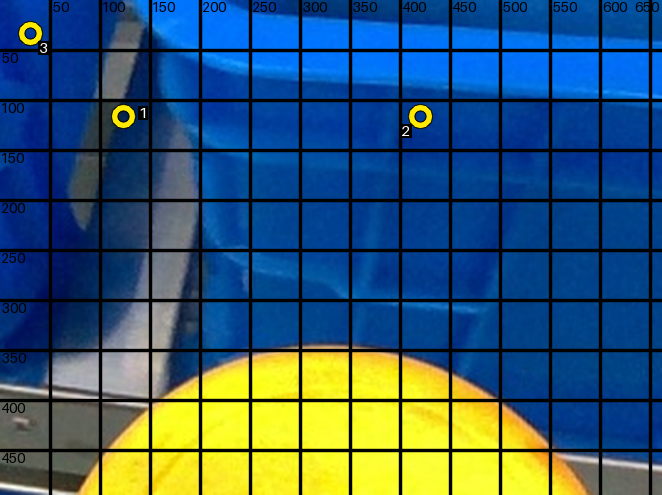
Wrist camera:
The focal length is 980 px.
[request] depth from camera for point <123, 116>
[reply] 14.1 in
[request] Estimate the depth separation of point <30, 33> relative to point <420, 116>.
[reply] 3.0 in
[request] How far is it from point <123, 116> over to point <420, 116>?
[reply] 8.1 in
